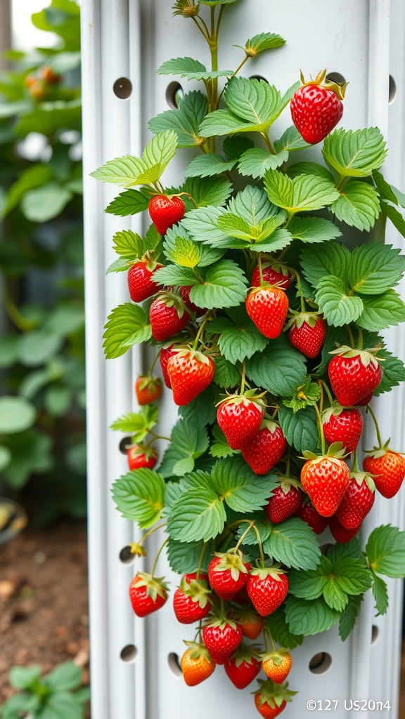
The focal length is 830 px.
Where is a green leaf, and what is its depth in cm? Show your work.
Position in the image: (299, 191)
Endpoints: (264, 187), (338, 197)
Span in the image = √((338 - 264)² + (197 - 187)²) = 75 px
Real span ≈ 4.3 cm
Depth = focal length · real span / span in the image = 830 · 4.3 / 75 = 47.6 cm
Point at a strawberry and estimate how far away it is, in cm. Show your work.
Position in the image: (317, 108)
Endpoints: (307, 142), (325, 70)
Span in the image = √((325 - 307)² + (142 - 70)²) = 74 px
Real span ≈ 4.1 cm
Depth = focal length · real span / span in the image = 830 · 4.1 / 74 = 46.0 cm
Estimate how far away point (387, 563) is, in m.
0.532
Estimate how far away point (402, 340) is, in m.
0.552
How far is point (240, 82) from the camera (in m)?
0.492
